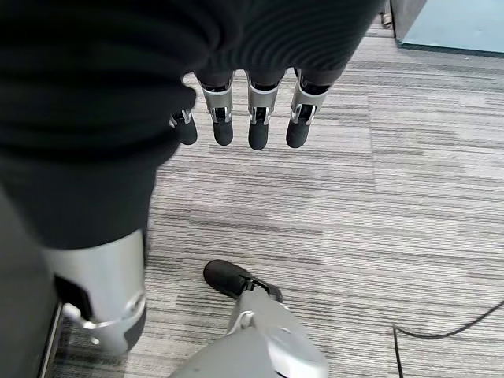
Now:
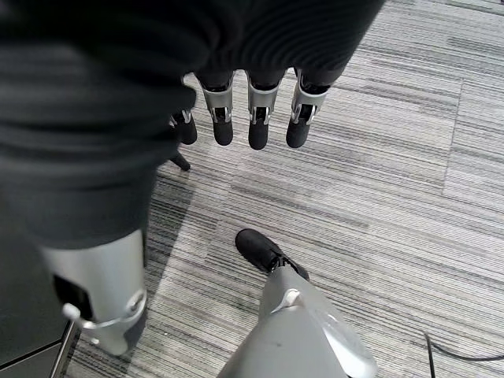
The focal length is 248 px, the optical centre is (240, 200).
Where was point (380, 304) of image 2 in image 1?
[351, 303]
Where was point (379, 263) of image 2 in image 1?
[339, 264]
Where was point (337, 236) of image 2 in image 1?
[298, 247]
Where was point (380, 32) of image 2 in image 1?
hidden
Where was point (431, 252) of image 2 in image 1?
[380, 243]
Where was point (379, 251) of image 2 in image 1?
[337, 253]
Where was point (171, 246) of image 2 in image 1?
hidden
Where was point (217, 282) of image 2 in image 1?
[193, 323]
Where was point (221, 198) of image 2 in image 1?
[182, 235]
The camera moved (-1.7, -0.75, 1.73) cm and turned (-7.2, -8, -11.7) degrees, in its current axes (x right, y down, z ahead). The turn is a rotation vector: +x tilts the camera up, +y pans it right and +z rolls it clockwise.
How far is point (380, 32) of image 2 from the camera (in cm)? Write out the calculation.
In image 1: hidden, so can't triangulate
Estimated depth ≈ 64.5 cm
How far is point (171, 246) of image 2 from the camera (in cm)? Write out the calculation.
In image 1: hidden, so can't triangulate
Estimated depth ≈ 58.7 cm
